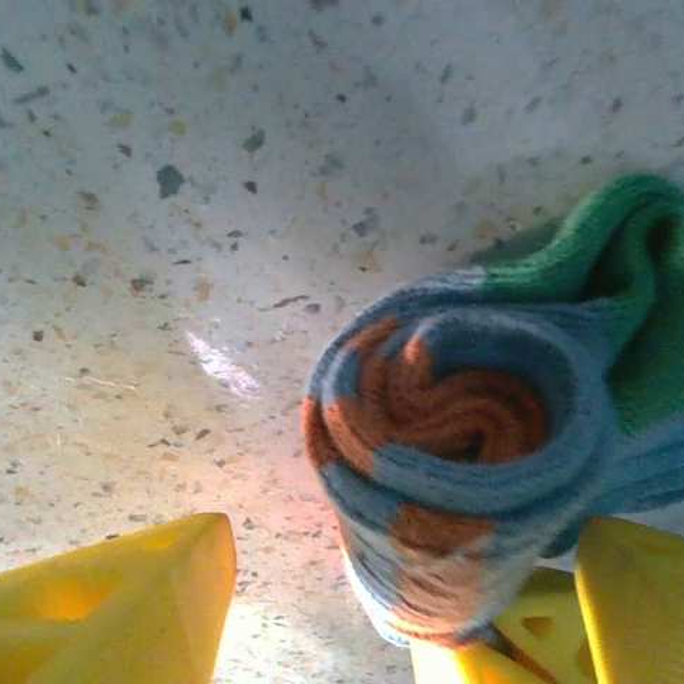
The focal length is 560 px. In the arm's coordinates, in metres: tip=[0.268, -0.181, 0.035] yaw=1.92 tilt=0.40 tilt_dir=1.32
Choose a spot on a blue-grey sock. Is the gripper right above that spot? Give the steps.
Blue-grey sock: at (439, 413)
Spot straight below the gripper: (403, 545)
Offset right in the image ≈ 0.006 m
Offset up in the image ≈ 0.028 m
Image right, in the arm's axes = (cos(yaw), sin(yaw)) = (cos(1.92), sin(1.92)) = (-0.342, 0.940)
Image up, in the arm's axes = (-sin(yaw), cos(yaw)) = (-0.940, -0.342)
Move = offset right * image right + offset up * image up = 0.006 * (-0.342, 0.940) + 0.028 * (-0.940, -0.342) = (-0.028, -0.004) m
New position = tip + move = (0.268, -0.181) + (-0.028, -0.004) = (0.240, -0.185) m
Distance to move = sqrt((-0.028)^2 + (-0.004)^2) = 0.028 m
Lined up (within 0.02 m)? 0.028 >= 0.02, so no
